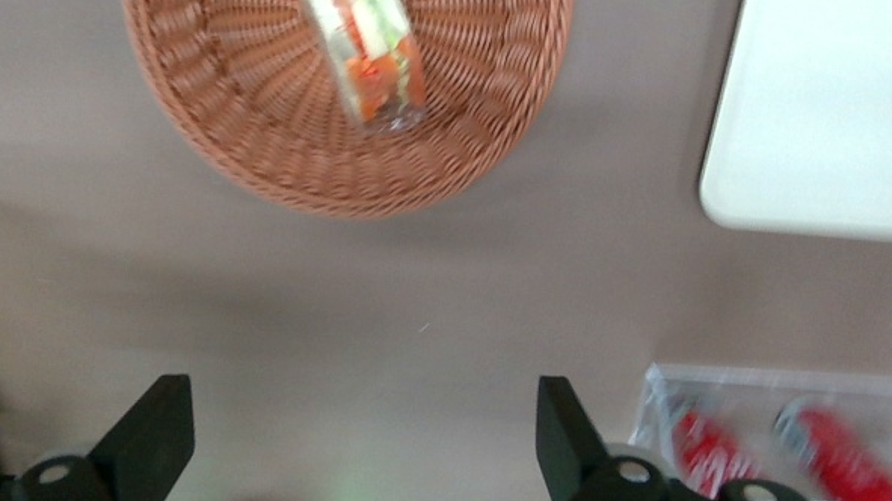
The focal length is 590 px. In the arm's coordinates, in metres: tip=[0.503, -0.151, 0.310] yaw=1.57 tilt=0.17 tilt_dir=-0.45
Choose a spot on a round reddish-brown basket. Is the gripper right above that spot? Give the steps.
Round reddish-brown basket: at (212, 98)
Spot straight below the gripper: (423, 141)
Error right in the picture ≈ -0.155 m
Error up in the picture ≈ 0.036 m
Picture right, in the arm's axes = (cos(yaw), sin(yaw)) = (cos(1.57), sin(1.57)) = (0.001, 1.000)
Picture up, in the arm's axes = (-sin(yaw), cos(yaw)) = (-1.000, 0.001)
Move = error right · picture right + error up · picture up = -0.155 · (0.001, 1.000) + 0.036 · (-1.000, 0.001) = (-0.036, -0.155) m
Goal = tip + move = (0.503, -0.151) + (-0.036, -0.155) = (0.467, -0.306) m
Distance to move = √((-0.036)² + (-0.155)²) = 0.159 m
Lined up (within 0.02 m)? 0.159 ≥ 0.02, so no
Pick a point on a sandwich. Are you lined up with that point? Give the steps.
Sandwich: at (352, 32)
Spot straight below the gripper: (423, 141)
Error right in the picture ≈ -0.034 m
Error up in the picture ≈ 0.086 m
Picture right, in the arm's axes = (cos(yaw), sin(yaw)) = (cos(1.57), sin(1.57)) = (0.001, 1.000)
Picture up, in the arm's axes = (-sin(yaw), cos(yaw)) = (-1.000, 0.001)
Move = error right · picture right + error up · picture up = -0.034 · (0.001, 1.000) + 0.086 · (-1.000, 0.001) = (-0.086, -0.034) m
Goal = tip + move = (0.503, -0.151) + (-0.086, -0.034) = (0.417, -0.185) m
Distance to move = √((-0.086)² + (-0.034)²) = 0.092 m
Lined up (within 0.02 m)? 0.092 ≥ 0.02, so no
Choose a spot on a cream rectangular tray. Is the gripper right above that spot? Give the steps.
Cream rectangular tray: at (815, 53)
Spot straight below the gripper: (423, 141)
Error right in the picture ≈ 0.284 m
Error up in the picture ≈ 0.063 m
Picture right, in the arm's axes = (cos(yaw), sin(yaw)) = (cos(1.57), sin(1.57)) = (0.001, 1.000)
Picture up, in the arm's axes = (-sin(yaw), cos(yaw)) = (-1.000, 0.001)
Move = error right · picture right + error up · picture up = 0.284 · (0.001, 1.000) + 0.063 · (-1.000, 0.001) = (-0.063, 0.284) m
Goal = tip + move = (0.503, -0.151) + (-0.063, 0.284) = (0.440, 0.133) m
Distance to move = √((-0.063)² + 0.284²) = 0.291 m
Lined up (within 0.02 m)? 0.291 ≥ 0.02, so no
